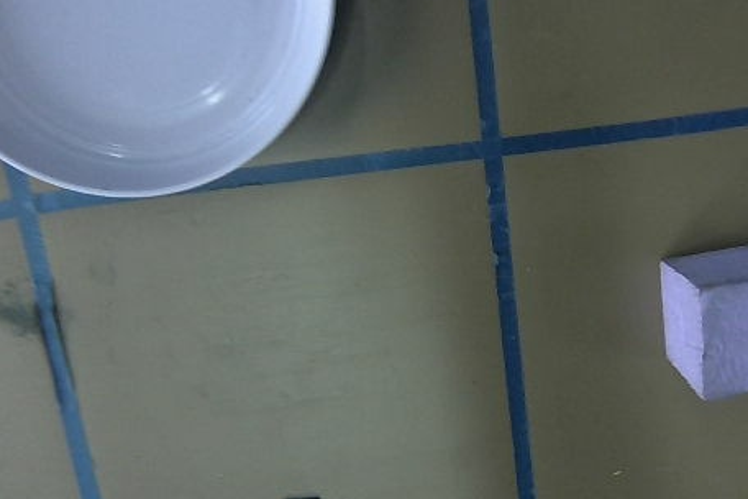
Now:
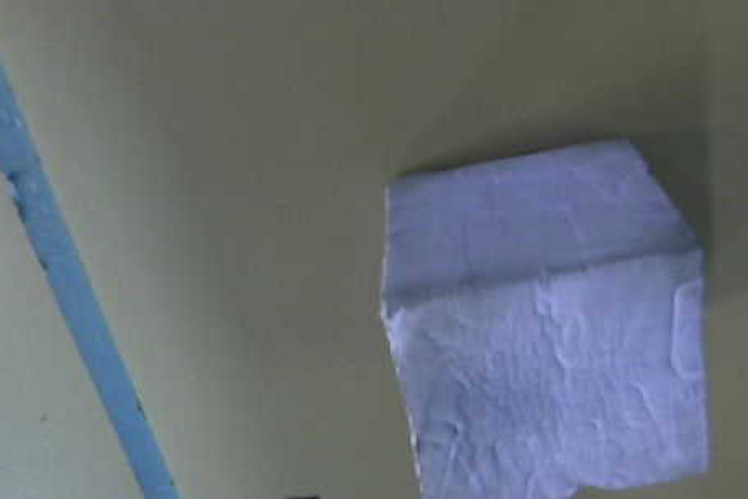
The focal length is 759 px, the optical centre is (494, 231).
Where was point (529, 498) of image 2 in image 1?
[745, 387]
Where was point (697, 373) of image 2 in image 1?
out of view
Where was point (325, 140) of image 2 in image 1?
[634, 240]
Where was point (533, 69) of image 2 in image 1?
[726, 211]
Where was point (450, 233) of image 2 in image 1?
[708, 272]
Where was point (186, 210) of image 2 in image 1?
[567, 272]
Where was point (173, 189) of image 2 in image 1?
[564, 262]
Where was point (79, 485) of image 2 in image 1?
[480, 424]
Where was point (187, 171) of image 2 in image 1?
[572, 253]
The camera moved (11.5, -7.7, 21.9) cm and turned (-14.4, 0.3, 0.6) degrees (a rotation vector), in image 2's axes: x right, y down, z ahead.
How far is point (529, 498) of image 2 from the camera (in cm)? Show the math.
Match in image 1: (745, 387)
Lens distortion: small
Without the rotation = (745, 387) rotated by (14.4, -0.3, -0.6) degrees = (736, 191)
Shift in y = 191 - 498 = -307 px
Pixels from centre = 191 - 231 = -40 px
Depth = (focal length × move down - pixels from centre × move ahead) / shift = (759 × (-7.7) - (-40) × 21.9) / (-307) = (-5844.3 - (-876)) / (-307) = -4968.3 / (-307) = 16.2 cm
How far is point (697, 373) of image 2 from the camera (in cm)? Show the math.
Match in image 1: out of view, so can't triangulate
Depth ≈ 15.0 cm
